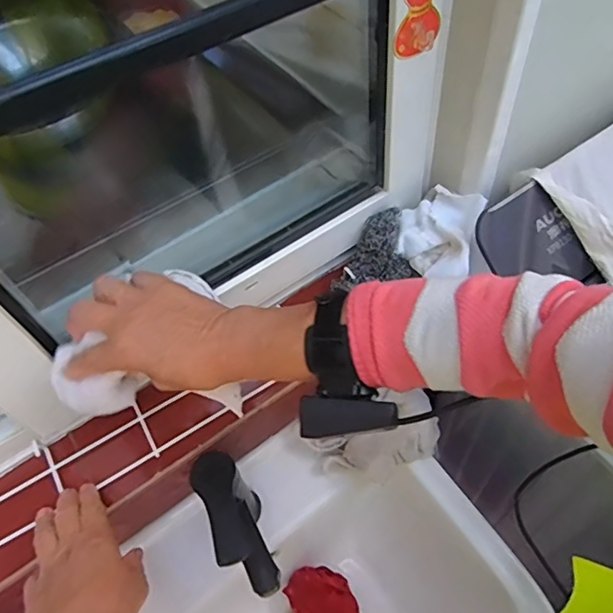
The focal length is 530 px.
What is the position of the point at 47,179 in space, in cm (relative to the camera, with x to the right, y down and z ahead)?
(-41.7, -20.7, 88.2)

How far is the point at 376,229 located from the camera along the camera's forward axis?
0.60 m

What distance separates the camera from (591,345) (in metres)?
0.26

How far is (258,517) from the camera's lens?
62.7 centimetres

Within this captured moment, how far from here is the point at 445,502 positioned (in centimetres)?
62.2

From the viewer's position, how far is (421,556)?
2.101ft

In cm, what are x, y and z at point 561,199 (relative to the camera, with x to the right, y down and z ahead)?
(27.7, -11.6, 55.8)

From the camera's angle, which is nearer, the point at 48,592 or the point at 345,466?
the point at 48,592

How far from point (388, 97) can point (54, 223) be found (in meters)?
0.65

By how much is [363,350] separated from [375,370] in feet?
0.05

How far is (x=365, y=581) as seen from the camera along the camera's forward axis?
67.3 cm

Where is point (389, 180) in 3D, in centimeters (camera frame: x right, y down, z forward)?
(9.4, -14.3, 59.4)

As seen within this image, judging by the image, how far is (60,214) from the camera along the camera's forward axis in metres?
0.91

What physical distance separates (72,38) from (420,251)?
71.7 centimetres

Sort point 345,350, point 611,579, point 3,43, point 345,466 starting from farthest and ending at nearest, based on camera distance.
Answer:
point 3,43
point 345,466
point 345,350
point 611,579

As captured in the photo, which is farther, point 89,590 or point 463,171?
point 463,171

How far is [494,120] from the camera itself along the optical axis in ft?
1.73

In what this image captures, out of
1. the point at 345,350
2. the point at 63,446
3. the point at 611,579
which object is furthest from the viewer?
the point at 63,446

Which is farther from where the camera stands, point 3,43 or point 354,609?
point 3,43

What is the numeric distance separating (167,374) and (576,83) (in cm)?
97.2

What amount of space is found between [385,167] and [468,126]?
9.9cm

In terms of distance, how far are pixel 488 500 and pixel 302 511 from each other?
48.1 cm

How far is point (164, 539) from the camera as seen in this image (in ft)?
2.11
